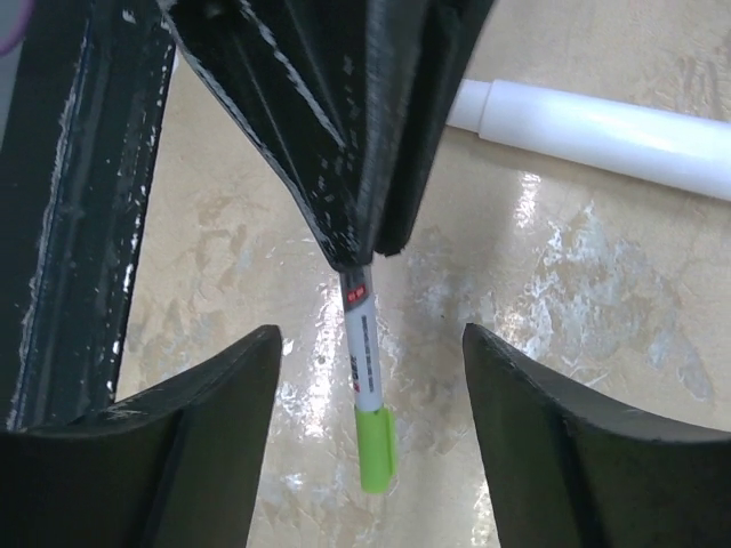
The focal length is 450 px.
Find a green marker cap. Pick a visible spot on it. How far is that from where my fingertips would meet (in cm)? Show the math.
Where the fingertips would meet: at (370, 335), depth: about 14.9 cm
Green marker cap: at (374, 425), depth: about 15.6 cm
Ahead = object depth - fingertip depth = 15.6 - 14.9 = 0.7 cm
Right of the fingertips: about 0.1 cm
Down from the fingertips: about 3.2 cm
Straight-line distance = sqrt(ahead^2 + right^2 + down^2) = sqrt(0.7^2 + 0.1^2 + 3.2^2) = 3.3 cm
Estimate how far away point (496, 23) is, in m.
0.262
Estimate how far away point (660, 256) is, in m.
0.237
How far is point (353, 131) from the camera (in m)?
0.101
